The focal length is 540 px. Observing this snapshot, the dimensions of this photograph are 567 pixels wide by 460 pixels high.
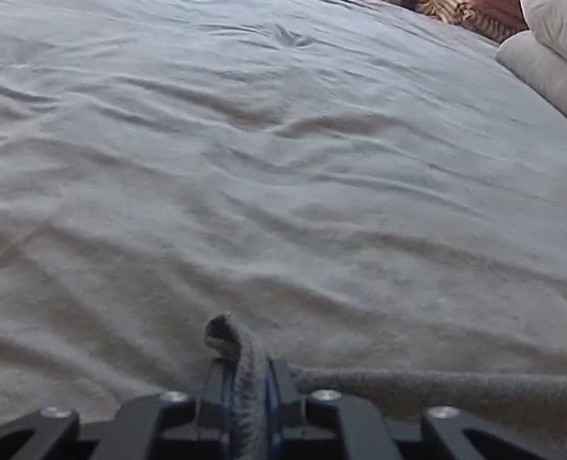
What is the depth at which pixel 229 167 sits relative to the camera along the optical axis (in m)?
0.28

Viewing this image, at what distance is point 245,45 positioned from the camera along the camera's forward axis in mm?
512

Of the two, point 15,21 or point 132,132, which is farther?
point 15,21

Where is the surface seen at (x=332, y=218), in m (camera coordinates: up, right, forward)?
(0.006, 0.024, 0.271)

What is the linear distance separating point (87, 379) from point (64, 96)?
0.21m

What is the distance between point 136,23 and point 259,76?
154 millimetres

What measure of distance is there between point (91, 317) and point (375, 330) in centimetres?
10.6

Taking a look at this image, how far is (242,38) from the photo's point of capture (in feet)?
1.74

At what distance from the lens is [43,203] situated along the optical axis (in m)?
0.21

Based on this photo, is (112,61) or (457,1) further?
(457,1)

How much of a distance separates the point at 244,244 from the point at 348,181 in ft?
0.34

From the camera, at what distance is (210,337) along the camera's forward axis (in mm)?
175

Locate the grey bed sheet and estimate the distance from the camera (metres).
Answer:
(103, 96), 0.314 metres

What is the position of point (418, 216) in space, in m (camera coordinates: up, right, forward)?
(0.008, 0.077, 0.302)

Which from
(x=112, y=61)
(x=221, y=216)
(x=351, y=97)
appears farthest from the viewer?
(x=351, y=97)

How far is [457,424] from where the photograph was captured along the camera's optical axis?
0.293 feet

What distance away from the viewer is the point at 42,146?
245 mm

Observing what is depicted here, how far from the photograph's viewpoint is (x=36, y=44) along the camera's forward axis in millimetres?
369
